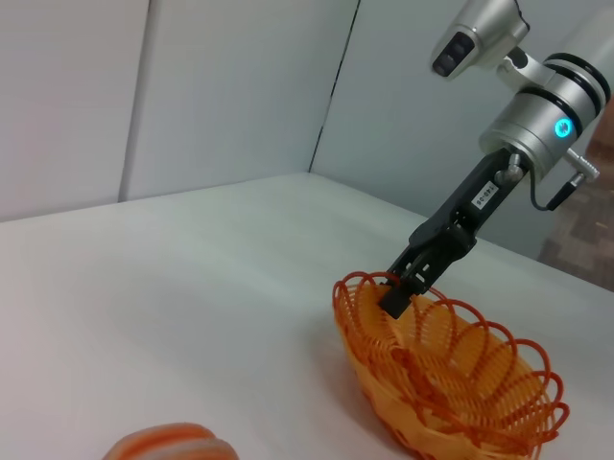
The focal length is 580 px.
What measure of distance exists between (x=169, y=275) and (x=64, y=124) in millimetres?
152

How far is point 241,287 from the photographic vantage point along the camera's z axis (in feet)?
1.533

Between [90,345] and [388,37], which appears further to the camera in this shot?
[388,37]

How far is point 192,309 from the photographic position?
1.365ft

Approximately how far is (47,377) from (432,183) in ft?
2.170

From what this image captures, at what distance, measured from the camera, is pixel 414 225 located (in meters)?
0.795

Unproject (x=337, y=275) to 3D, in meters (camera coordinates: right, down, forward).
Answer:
(0.035, 0.040, 0.550)

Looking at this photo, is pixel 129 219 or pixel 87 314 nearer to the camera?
pixel 87 314

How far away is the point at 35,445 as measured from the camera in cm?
26.3

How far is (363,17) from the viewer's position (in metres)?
0.841

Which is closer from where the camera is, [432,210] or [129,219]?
[129,219]

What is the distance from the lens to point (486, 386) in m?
0.383

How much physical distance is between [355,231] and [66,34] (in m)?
0.380

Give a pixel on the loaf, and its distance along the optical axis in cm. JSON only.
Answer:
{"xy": [173, 443], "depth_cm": 23.3}

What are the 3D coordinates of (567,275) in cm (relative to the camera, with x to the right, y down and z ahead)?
(34.9, 5.6, 77.3)

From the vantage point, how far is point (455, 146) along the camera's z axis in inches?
33.03

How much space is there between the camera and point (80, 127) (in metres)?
0.491

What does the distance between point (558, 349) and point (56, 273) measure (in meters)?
0.427
